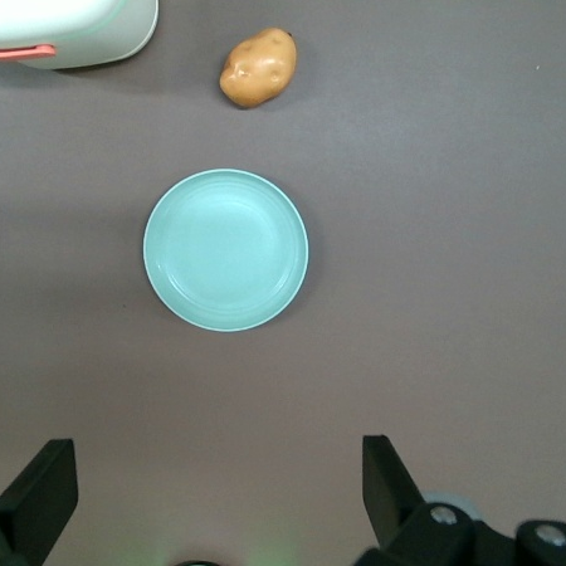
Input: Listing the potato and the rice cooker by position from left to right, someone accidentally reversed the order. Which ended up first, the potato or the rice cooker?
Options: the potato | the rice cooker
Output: the potato
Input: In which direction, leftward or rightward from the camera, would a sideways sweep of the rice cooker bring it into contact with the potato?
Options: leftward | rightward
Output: rightward
